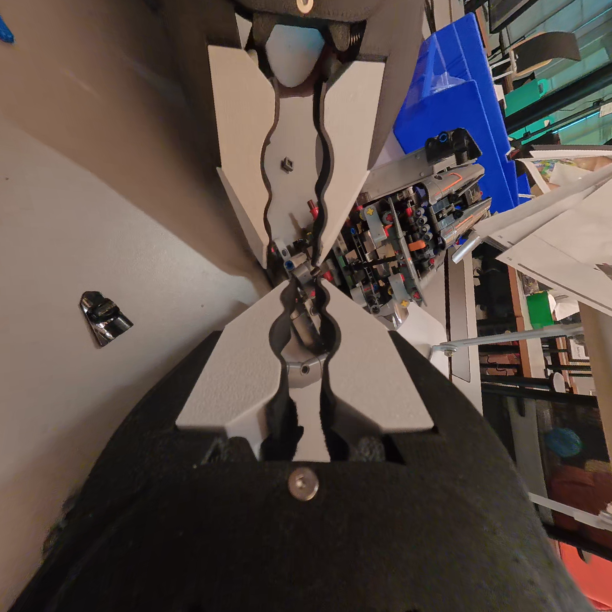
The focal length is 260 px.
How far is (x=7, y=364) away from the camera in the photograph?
0.305ft

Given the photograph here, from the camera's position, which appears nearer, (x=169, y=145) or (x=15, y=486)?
(x=15, y=486)

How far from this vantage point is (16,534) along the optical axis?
89mm

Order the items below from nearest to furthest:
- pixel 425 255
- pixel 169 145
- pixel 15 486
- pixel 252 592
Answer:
pixel 252 592
pixel 15 486
pixel 169 145
pixel 425 255

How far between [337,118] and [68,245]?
12.9 cm

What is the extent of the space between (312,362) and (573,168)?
332mm

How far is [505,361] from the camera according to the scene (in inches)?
107.97

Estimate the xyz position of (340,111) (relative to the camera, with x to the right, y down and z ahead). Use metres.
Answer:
(0.015, -0.086, 0.113)

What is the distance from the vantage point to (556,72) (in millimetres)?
3815

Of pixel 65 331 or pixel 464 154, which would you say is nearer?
pixel 65 331

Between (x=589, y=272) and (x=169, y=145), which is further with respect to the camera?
(x=589, y=272)

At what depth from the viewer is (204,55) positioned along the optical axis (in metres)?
0.10

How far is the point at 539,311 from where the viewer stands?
5.154ft

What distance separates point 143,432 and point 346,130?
0.14 m

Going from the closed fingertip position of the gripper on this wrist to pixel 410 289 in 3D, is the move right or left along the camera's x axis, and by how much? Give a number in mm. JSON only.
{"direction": "right", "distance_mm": 69}

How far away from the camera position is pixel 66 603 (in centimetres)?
3.6

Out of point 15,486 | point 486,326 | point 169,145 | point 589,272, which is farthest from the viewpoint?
point 486,326

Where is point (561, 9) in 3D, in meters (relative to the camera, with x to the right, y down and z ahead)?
(4.341, -5.046, 4.368)

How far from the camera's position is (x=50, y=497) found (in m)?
0.10

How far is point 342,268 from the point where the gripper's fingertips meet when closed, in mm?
45

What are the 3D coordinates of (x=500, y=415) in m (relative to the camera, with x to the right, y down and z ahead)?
(0.778, 0.440, 1.028)

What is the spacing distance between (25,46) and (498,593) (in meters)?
0.22

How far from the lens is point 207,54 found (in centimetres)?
9.5

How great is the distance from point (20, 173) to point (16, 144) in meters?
0.01

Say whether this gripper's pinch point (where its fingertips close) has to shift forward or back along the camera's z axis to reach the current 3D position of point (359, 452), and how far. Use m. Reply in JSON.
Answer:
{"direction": "back", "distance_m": 0.095}

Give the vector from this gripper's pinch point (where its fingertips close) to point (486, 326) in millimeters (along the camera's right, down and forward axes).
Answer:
(1236, 156, 1610)

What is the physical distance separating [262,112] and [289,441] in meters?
0.18
